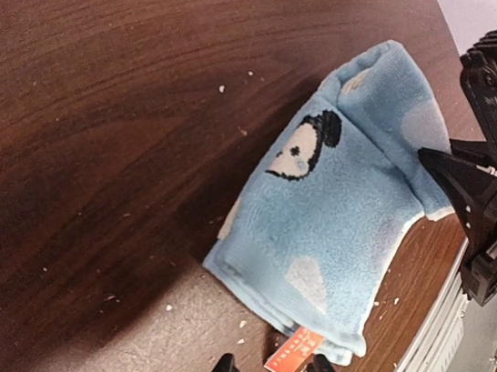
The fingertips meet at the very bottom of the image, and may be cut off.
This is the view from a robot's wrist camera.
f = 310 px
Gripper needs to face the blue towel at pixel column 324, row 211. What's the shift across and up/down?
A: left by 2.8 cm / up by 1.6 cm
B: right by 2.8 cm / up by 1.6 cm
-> B
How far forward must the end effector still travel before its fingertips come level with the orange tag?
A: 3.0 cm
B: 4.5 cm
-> B
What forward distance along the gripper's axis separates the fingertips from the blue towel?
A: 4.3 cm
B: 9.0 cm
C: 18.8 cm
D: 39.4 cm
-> B
